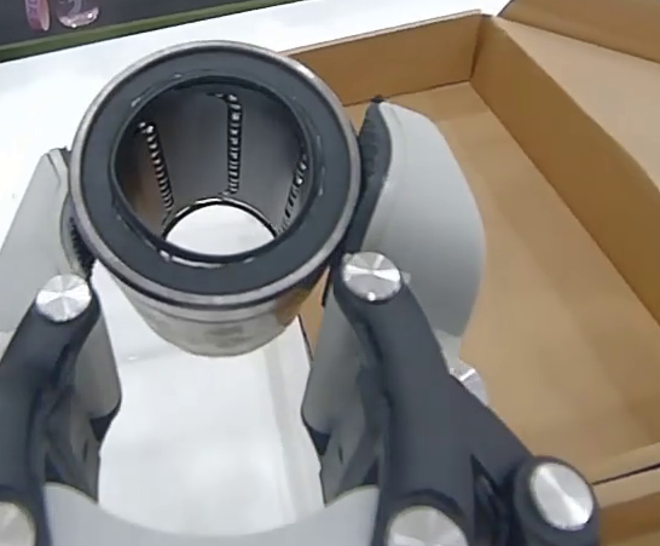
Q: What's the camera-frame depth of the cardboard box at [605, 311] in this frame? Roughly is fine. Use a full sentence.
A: Along the camera's viewing axis, the cardboard box at [605, 311] is 37 cm out.
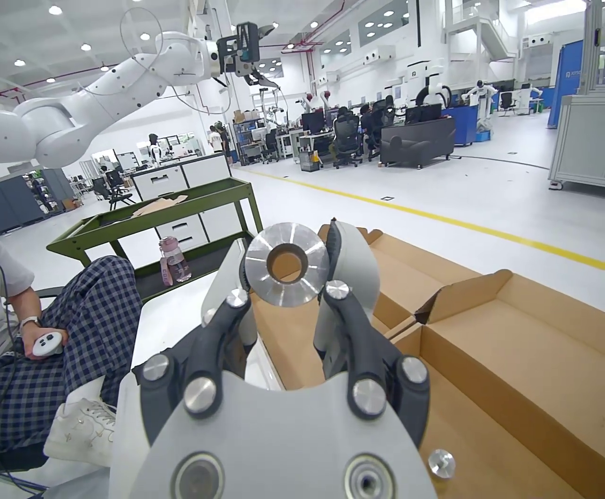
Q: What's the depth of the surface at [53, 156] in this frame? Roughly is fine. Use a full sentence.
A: Along the camera's viewing axis, the surface at [53, 156] is 42 cm out.
